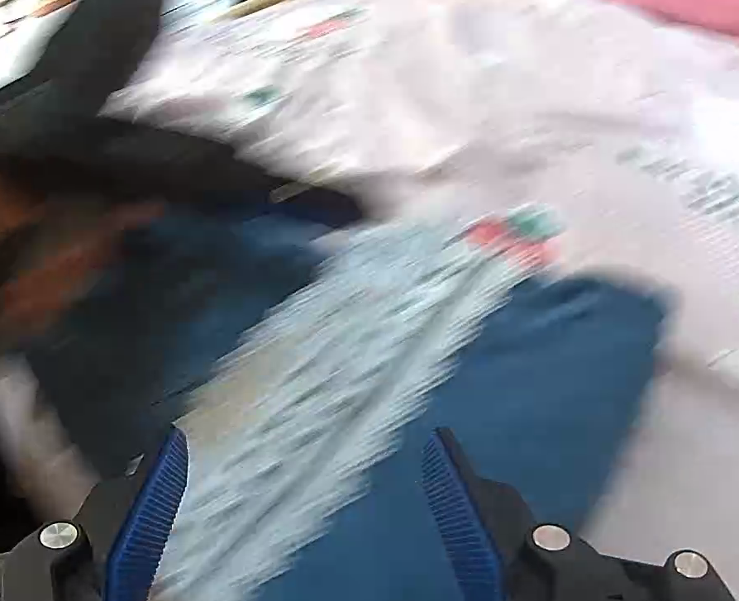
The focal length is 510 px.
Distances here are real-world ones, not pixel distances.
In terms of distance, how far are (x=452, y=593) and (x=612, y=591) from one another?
93mm

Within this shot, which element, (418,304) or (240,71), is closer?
(418,304)

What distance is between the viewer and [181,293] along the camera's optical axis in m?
0.258

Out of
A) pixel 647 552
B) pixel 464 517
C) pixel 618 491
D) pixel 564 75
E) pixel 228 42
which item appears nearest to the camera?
pixel 464 517

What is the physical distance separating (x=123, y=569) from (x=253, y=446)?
12.5 centimetres

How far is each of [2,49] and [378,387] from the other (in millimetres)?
1474

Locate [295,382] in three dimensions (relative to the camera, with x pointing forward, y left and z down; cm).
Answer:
(20.8, 3.1, 3.4)

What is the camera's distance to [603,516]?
0.171m

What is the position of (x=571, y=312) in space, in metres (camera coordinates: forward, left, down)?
(0.203, -0.086, 0.005)

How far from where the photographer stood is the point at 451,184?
33.7cm

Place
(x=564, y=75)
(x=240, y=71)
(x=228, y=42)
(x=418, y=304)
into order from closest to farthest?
1. (x=418, y=304)
2. (x=564, y=75)
3. (x=240, y=71)
4. (x=228, y=42)

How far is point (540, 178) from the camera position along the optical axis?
33.1cm

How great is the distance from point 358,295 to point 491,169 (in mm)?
167

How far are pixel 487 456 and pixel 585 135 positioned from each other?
29.4 cm

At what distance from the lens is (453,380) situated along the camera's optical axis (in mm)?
196

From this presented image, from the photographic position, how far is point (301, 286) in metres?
0.247

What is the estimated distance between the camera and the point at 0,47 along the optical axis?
99.4 centimetres

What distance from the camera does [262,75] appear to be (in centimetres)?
51.1

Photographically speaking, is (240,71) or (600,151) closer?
(600,151)

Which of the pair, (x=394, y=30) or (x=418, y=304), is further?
(x=394, y=30)

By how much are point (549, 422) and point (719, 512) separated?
91 millimetres

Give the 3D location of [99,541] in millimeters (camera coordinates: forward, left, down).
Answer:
(71, 45, 42)

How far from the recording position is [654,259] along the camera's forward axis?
0.265 m
